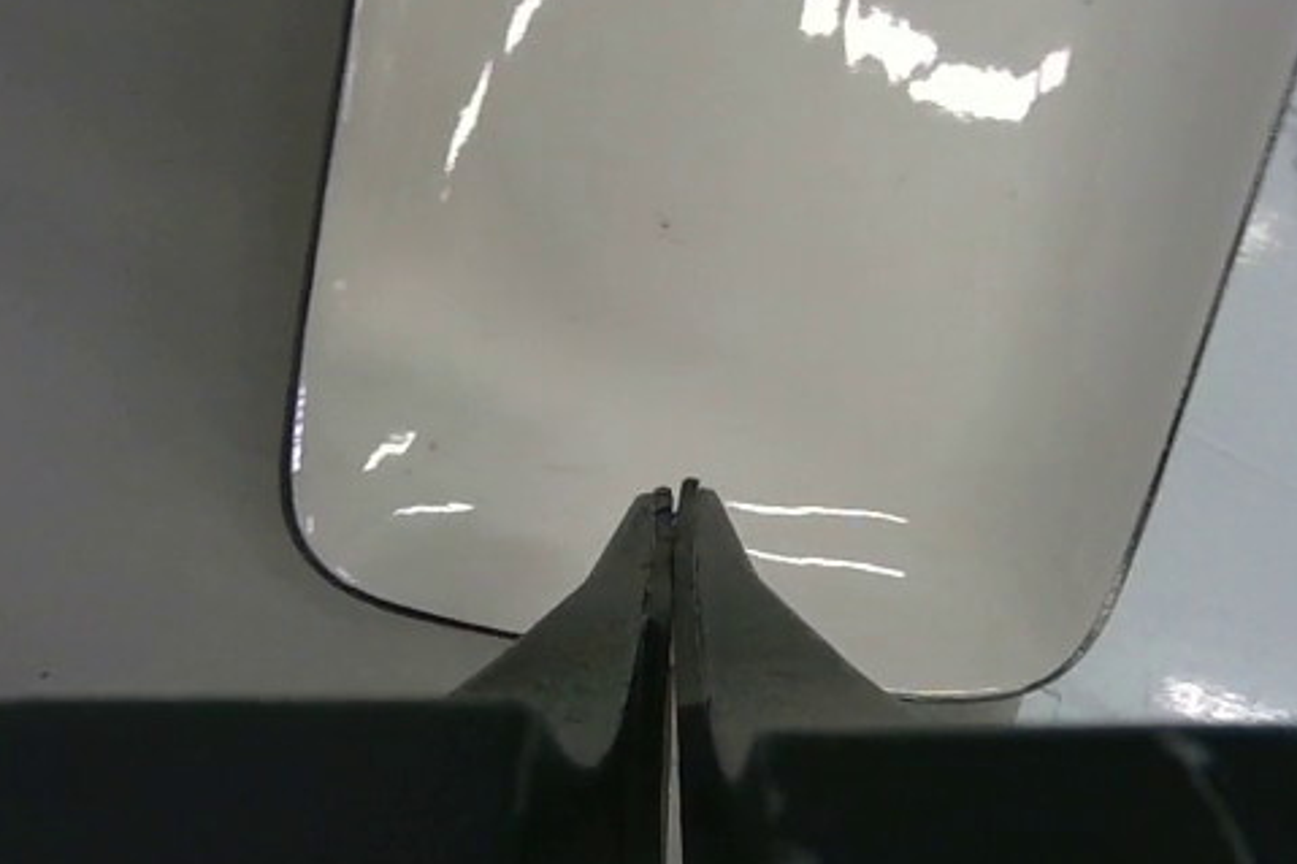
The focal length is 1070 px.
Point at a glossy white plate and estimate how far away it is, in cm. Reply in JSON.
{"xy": [813, 98], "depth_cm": 19.0}
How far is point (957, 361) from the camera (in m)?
0.20
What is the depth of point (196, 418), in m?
0.20
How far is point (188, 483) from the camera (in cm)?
20.8
